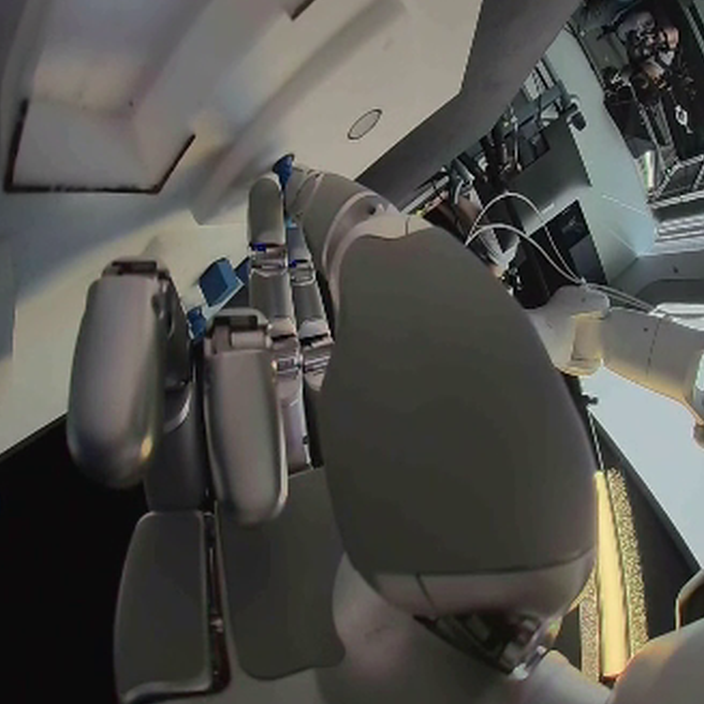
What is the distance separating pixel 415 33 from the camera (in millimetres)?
91

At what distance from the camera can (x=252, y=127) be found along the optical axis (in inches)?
3.47

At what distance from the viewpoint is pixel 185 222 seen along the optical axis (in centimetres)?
11.4

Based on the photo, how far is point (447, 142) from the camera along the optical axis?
0.36m

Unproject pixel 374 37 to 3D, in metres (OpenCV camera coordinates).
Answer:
(0.008, -0.090, 0.078)

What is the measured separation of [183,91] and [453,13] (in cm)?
12.6

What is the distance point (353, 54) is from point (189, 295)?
16.5 cm

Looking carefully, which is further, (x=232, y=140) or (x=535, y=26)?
(x=535, y=26)

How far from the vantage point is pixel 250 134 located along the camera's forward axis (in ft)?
0.29

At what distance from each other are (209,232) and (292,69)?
0.09m

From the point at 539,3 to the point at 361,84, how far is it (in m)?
0.17

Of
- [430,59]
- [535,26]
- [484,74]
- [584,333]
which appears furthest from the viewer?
[584,333]

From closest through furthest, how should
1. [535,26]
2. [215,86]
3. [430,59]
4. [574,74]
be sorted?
[215,86] < [430,59] < [535,26] < [574,74]

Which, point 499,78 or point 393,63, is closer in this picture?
point 393,63

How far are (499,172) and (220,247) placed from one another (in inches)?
29.41

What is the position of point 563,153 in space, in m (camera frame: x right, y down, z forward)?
(1.047, -0.741, 1.035)

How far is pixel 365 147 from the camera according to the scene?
173 millimetres

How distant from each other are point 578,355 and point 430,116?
0.40 m

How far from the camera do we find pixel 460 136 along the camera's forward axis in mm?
381

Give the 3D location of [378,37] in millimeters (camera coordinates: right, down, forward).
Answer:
(9, -92, 80)

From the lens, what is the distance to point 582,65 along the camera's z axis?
1.58m

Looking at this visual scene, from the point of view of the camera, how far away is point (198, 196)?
106 mm

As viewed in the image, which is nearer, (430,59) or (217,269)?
(430,59)
